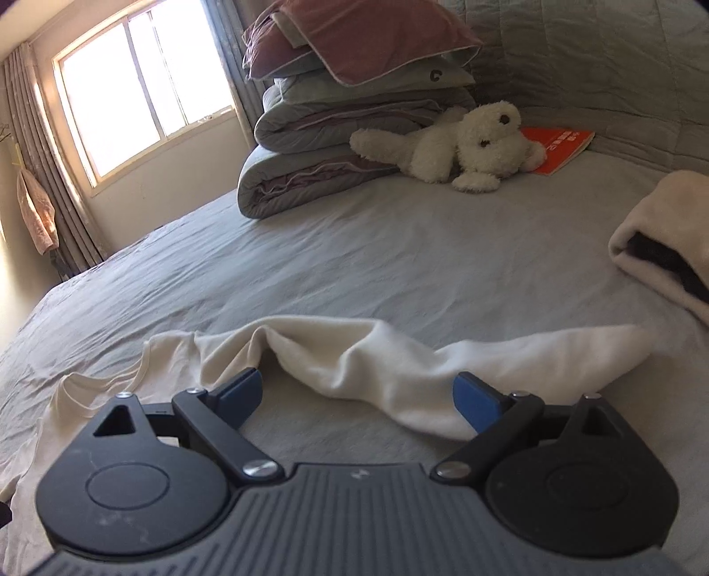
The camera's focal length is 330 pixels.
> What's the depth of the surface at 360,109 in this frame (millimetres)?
~591 millimetres.
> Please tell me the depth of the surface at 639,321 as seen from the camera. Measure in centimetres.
~16.7 centimetres.
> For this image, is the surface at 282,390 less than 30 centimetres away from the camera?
Yes.
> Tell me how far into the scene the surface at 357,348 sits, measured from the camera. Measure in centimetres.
~19.9 centimetres.
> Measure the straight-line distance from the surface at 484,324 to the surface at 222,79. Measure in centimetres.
~263.1 centimetres.
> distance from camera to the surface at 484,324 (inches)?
~8.9 inches.
